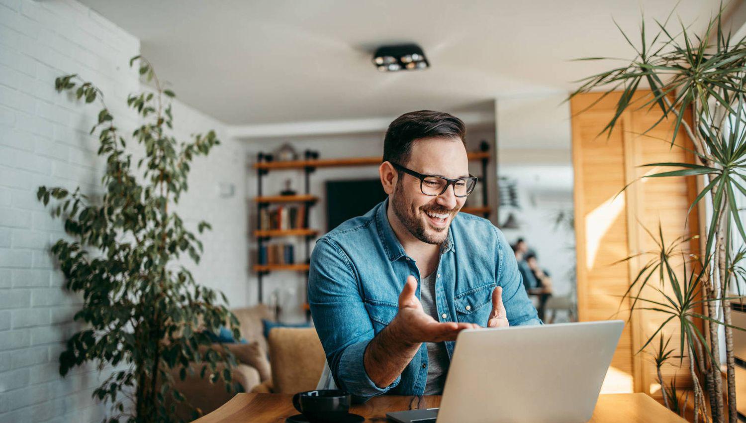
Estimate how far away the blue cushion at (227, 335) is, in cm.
371.1
